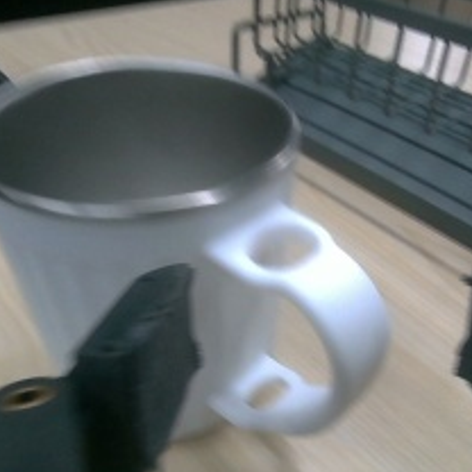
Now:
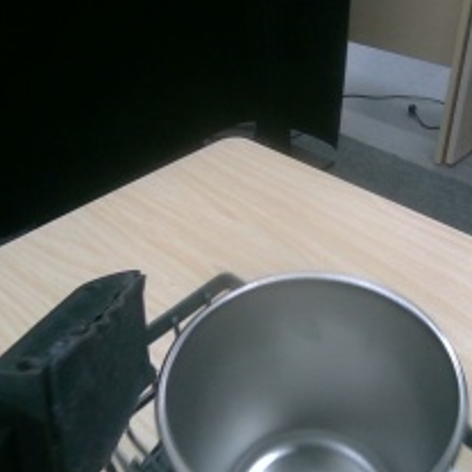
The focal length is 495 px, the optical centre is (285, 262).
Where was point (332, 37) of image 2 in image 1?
out of view
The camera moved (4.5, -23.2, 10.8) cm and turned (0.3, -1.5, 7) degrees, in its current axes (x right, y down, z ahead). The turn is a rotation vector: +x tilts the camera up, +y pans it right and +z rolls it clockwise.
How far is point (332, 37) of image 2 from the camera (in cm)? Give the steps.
In image 1: out of view, so can't triangulate
Depth by eye ≈ 119.7 cm
